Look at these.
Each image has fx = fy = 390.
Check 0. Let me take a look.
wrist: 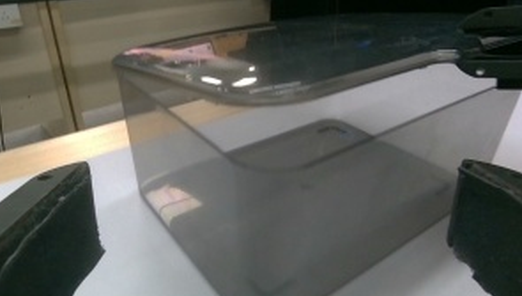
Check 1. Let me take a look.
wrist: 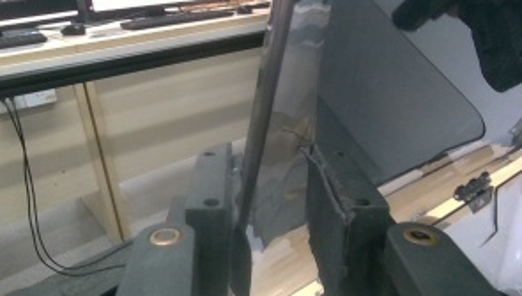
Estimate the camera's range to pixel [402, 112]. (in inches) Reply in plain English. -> Estimated at 6.5 inches.
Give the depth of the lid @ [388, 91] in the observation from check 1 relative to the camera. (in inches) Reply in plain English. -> 5.8 inches.
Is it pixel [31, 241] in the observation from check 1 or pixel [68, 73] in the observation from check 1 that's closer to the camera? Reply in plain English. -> Pixel [68, 73] in the observation from check 1, it seems.
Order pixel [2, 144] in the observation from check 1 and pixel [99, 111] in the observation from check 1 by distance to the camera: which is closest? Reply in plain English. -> Pixel [2, 144] in the observation from check 1 is closer to the camera.
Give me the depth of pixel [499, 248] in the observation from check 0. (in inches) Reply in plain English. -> That's 3.2 inches.
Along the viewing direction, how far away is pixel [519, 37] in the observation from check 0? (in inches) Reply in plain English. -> Roughly 7.2 inches from the viewpoint.
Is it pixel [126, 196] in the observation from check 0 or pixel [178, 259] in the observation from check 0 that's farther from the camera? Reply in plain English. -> Looks like pixel [126, 196] in the observation from check 0.
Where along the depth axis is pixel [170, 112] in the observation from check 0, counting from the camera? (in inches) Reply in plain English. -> Roughly 7.3 inches.
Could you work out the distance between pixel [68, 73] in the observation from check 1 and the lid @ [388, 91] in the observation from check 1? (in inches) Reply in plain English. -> Straight line: 31.3 inches.
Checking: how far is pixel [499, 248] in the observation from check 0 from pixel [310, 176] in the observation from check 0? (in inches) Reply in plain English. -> Close to 3.1 inches.
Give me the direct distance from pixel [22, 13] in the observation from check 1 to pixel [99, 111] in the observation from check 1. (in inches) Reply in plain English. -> That's roughly 18.2 inches.
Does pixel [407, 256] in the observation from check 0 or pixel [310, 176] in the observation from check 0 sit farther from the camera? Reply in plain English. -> It would be pixel [407, 256] in the observation from check 0.
